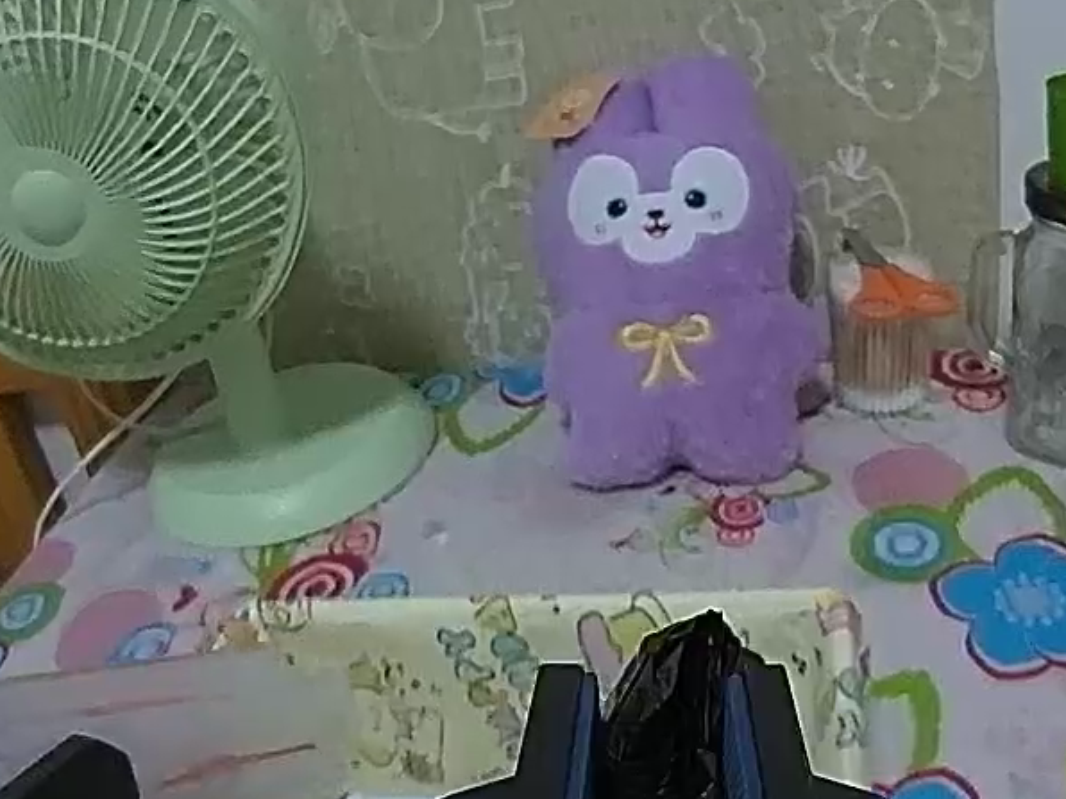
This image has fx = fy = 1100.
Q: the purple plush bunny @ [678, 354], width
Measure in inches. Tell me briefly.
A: 5.0 in
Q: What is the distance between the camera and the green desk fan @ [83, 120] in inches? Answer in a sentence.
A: The green desk fan @ [83, 120] sits about 15.7 in away.
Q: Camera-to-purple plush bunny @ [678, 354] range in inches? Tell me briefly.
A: 20.9 in, roughly.
